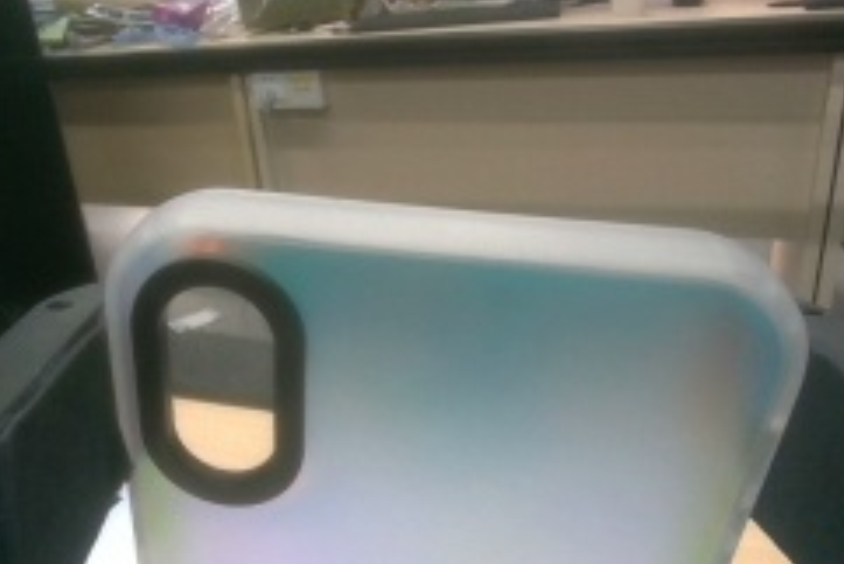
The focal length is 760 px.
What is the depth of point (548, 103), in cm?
152.4
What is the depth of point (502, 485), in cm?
8.2
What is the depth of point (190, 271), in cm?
7.6
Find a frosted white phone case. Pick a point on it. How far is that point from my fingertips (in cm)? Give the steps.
Where the fingertips would meet: at (410, 315), depth ≈ 11.2 cm
Frosted white phone case: at (450, 464), depth ≈ 8.2 cm
Forward = object depth − fingertip depth = 8.2 − 11.2 = -3.0 cm
Right of the fingertips ≈ 0.2 cm
Down from the fingertips ≈ 1.4 cm
Straight-line distance = √(forward² + right² + down²) = √((-3.0)² + 0.2² + 1.4²) = 3.3 cm
